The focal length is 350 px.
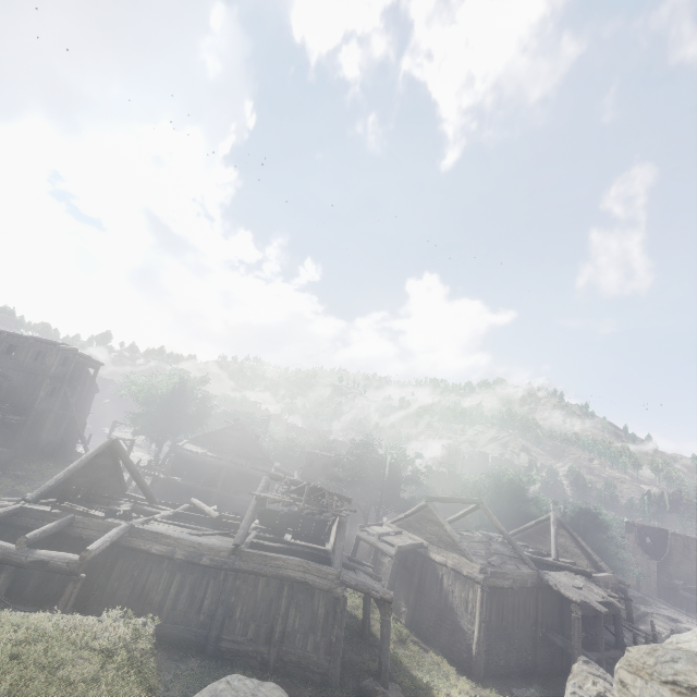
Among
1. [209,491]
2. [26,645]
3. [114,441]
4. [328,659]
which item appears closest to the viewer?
[26,645]

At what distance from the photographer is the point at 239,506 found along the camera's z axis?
3253cm

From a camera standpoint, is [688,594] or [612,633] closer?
[612,633]

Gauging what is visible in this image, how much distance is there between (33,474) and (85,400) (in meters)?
10.7

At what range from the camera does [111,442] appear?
1995 centimetres

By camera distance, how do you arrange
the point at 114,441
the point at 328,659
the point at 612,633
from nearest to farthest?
the point at 328,659, the point at 114,441, the point at 612,633

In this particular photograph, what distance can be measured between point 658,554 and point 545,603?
151 feet

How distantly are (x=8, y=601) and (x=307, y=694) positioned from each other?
37.9 feet

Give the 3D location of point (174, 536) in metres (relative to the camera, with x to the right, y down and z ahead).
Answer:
(-7.39, 7.99, 14.83)

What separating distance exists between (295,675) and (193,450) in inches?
859

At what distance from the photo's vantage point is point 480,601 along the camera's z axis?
60.4 feet

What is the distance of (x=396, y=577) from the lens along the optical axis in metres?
23.7

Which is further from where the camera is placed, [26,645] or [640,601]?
[640,601]

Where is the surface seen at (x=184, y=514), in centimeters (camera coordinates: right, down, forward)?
(-974, 987, 2070)

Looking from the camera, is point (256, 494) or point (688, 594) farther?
point (688, 594)

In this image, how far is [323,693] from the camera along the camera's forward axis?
513 inches

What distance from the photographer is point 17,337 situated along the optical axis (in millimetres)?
30359

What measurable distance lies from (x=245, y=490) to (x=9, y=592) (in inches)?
804

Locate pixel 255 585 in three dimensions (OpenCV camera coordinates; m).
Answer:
(-3.86, 9.83, 14.46)

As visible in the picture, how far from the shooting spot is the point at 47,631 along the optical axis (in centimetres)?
698

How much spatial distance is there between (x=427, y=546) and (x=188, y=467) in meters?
22.4

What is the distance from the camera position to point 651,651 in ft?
40.8

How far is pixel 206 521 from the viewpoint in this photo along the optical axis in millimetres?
20750
